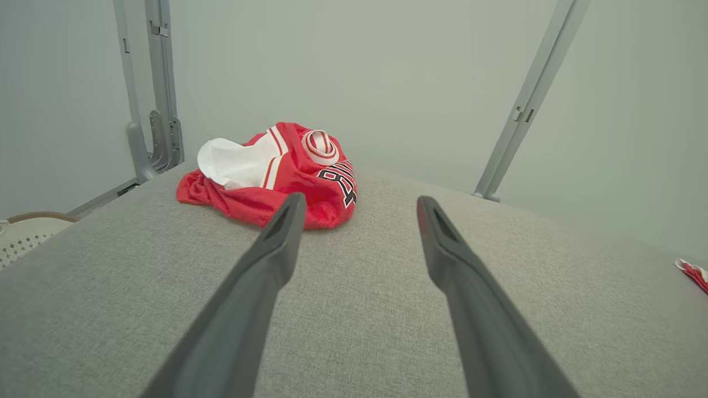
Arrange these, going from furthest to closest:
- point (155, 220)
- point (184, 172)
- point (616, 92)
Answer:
point (616, 92)
point (184, 172)
point (155, 220)

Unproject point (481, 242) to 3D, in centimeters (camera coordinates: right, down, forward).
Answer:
(16.0, 5.4, 35.0)

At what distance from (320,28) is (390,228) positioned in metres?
0.558

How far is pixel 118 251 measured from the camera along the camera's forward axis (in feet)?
0.813

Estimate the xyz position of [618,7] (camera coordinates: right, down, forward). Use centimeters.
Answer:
(56.9, -41.1, 54.8)

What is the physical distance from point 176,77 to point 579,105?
1.057 m

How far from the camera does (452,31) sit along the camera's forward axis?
2.011 ft

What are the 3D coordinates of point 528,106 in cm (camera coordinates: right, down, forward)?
(43.0, -22.9, 67.1)

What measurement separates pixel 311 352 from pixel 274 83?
27.35 inches

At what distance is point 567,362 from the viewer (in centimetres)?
23.1

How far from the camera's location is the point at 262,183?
0.310 m

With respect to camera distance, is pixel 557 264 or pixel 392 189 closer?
pixel 557 264

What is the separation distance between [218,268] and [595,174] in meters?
0.911

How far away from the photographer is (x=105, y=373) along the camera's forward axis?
0.174 metres

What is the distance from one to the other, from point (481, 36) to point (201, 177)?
64.8 cm

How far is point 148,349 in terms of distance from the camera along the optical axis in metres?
0.189

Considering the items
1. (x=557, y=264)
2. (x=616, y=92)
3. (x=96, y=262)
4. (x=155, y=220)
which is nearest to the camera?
(x=96, y=262)

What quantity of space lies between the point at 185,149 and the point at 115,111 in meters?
0.232

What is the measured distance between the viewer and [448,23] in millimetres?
606

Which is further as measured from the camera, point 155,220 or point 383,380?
point 155,220

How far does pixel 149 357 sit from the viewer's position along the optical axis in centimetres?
18.6

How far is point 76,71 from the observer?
0.531 metres

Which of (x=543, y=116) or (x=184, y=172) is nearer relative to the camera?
(x=184, y=172)
